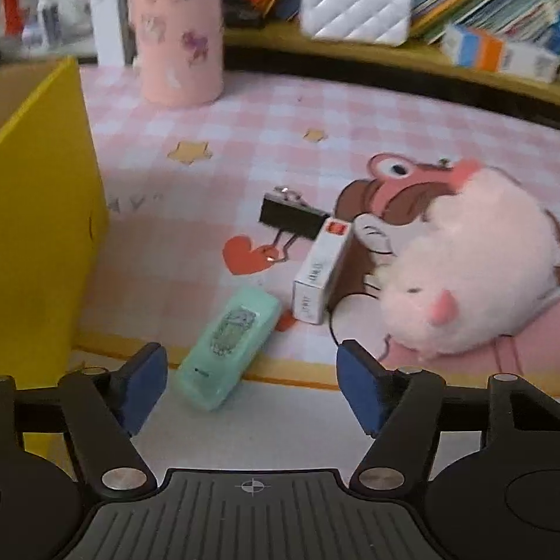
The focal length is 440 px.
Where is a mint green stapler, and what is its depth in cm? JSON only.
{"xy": [229, 345], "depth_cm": 20.5}
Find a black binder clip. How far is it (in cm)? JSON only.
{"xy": [292, 215], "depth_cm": 28.0}
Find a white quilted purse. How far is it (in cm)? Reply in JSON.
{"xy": [357, 3], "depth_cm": 43.0}
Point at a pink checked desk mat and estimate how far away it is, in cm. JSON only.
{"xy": [254, 121], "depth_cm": 39.9}
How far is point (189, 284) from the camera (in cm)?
25.6
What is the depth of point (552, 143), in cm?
41.0
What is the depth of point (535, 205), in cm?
19.7
